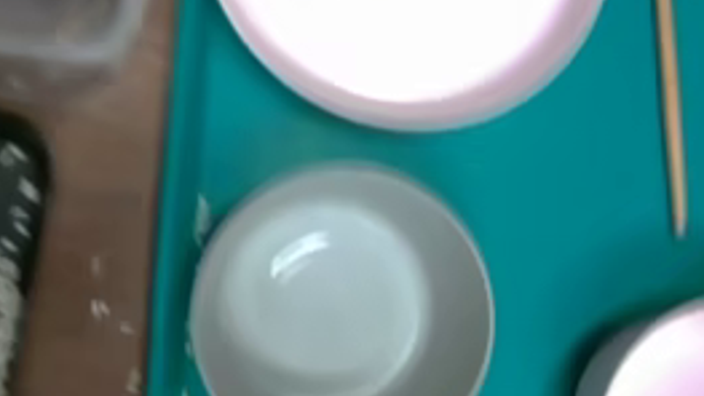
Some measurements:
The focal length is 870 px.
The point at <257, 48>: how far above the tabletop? 2 centimeters
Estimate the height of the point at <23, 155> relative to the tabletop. 0 centimeters
